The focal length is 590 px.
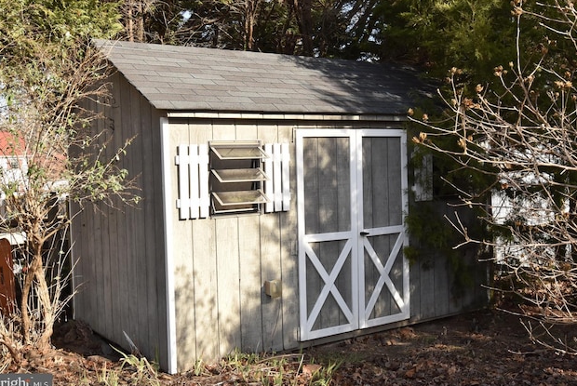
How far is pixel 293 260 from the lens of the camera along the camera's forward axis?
6.19 metres

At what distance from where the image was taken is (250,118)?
230 inches

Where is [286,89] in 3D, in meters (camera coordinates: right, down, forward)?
(-0.03, -1.16, 6.58)

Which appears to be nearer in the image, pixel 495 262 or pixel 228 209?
pixel 228 209

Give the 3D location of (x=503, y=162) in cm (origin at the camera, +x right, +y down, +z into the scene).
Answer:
(142, -20, 386)

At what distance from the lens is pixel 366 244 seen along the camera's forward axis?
6682mm

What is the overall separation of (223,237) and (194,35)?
8995mm

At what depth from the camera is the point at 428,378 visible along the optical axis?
17.7ft

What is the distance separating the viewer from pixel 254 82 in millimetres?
6550

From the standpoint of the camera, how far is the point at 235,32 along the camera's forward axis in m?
13.6

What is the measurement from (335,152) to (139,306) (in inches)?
104

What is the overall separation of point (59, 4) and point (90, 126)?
3332 millimetres

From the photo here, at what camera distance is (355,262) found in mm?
6590

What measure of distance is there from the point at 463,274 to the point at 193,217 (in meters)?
3.63

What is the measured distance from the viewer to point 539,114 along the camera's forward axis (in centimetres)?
403

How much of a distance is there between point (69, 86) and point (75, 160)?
0.85 metres

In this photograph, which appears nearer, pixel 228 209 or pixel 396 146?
pixel 228 209

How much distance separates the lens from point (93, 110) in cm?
681

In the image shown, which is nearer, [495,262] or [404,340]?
[404,340]

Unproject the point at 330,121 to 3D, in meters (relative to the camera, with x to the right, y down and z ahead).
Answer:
(0.46, -0.79, 6.44)

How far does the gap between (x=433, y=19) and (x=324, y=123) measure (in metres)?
2.38
